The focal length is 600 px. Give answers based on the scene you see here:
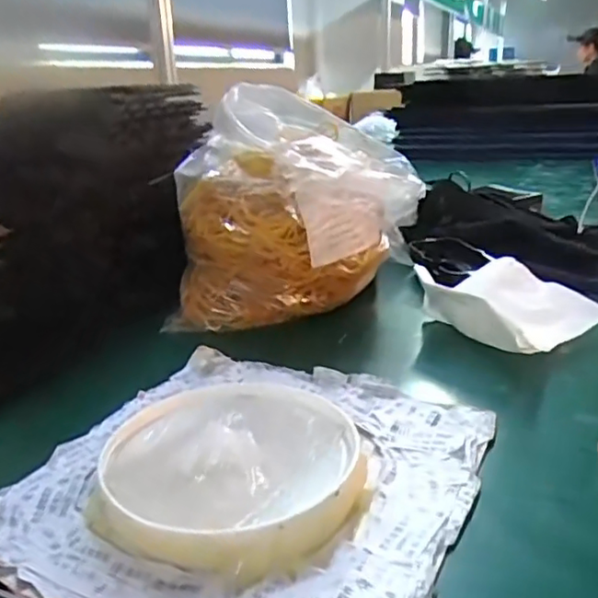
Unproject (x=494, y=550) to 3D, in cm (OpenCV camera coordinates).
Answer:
(7.9, 10.2, 24.4)

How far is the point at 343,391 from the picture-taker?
36.1 centimetres

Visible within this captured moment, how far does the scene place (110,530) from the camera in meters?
0.254

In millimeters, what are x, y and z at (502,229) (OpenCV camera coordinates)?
(192, -65, 567)

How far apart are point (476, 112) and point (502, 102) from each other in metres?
0.055

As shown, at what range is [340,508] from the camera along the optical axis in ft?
0.821

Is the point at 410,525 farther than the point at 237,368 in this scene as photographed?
No

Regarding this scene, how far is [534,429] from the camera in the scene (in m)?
0.323

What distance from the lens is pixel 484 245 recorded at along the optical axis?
1.839 feet

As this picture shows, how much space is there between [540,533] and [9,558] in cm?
21.7

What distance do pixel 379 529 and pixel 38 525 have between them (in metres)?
0.147

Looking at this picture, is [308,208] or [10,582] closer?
[10,582]

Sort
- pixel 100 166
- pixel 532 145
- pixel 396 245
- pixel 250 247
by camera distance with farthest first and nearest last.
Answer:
pixel 532 145 → pixel 396 245 → pixel 100 166 → pixel 250 247

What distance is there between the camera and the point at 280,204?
0.429 m

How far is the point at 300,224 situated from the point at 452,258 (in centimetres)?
20.0

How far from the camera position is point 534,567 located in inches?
9.23

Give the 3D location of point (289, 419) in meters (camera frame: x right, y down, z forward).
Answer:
(-0.005, 0.063, 0.313)

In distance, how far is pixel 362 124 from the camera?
1738 millimetres

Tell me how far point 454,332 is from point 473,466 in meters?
0.167

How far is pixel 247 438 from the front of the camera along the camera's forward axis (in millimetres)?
296

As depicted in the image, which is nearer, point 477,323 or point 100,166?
point 477,323

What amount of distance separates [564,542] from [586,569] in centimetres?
1.6

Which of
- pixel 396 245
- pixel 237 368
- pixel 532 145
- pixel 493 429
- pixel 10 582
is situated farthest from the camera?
pixel 532 145
